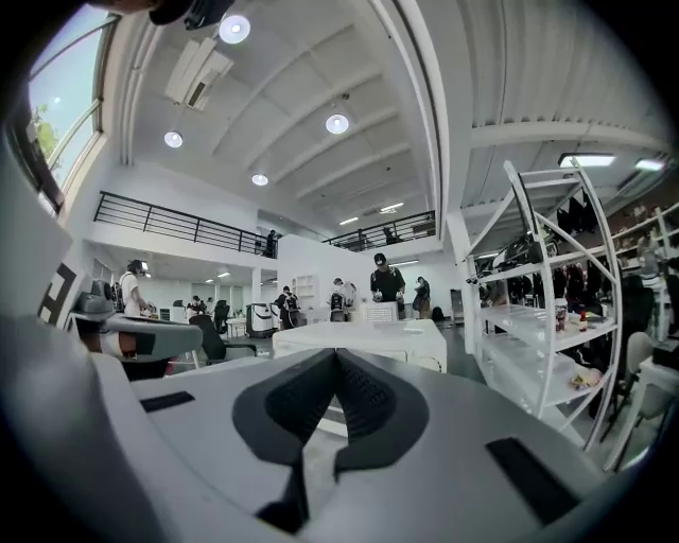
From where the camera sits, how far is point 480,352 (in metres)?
1.83

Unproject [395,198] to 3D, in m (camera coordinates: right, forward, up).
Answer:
(2.592, 6.855, 3.355)

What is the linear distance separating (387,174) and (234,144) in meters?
5.58

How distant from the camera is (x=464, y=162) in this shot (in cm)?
125.5

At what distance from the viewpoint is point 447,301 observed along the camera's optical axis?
196.59 inches

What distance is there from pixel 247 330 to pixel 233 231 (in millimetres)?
3306

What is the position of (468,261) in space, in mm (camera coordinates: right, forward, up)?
(2059, 2149, 149)

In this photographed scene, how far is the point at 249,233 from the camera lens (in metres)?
5.25

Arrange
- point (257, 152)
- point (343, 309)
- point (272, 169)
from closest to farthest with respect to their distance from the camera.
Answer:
point (343, 309) < point (257, 152) < point (272, 169)

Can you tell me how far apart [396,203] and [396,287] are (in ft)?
20.34

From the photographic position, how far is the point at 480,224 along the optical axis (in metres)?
2.90

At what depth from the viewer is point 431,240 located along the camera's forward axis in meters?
4.47

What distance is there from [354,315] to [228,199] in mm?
5775

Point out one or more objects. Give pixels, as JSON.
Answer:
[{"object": "metal rack", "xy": [540, 318]}]

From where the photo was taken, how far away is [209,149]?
3687 millimetres

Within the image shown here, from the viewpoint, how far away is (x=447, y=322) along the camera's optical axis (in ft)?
16.00

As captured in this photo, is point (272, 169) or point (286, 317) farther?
point (272, 169)

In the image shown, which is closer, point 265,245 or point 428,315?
point 428,315
